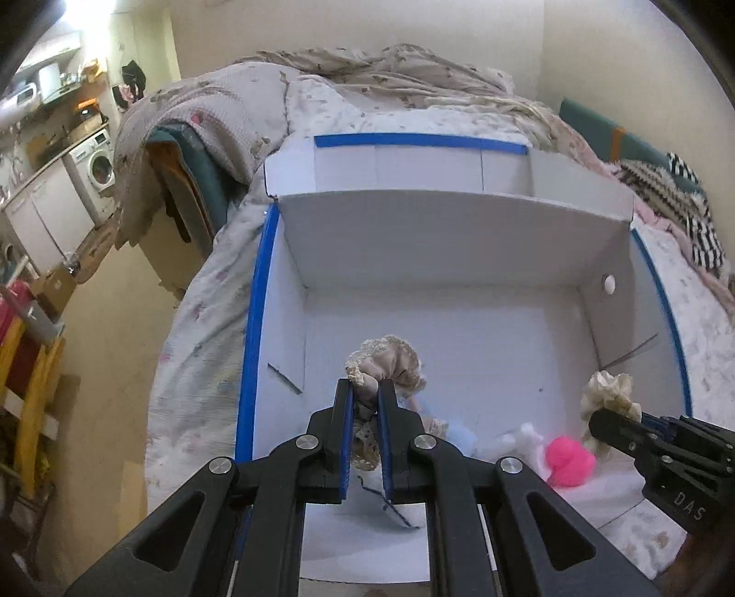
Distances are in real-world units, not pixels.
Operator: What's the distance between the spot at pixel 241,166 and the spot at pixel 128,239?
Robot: 13.2 inches
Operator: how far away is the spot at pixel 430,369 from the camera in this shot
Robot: 9.7 inches
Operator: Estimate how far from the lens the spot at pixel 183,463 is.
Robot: 7.9 inches
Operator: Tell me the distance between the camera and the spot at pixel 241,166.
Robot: 16.9 inches
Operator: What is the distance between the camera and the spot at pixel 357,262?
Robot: 9.8 inches
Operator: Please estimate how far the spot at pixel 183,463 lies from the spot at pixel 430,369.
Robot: 10.0 inches
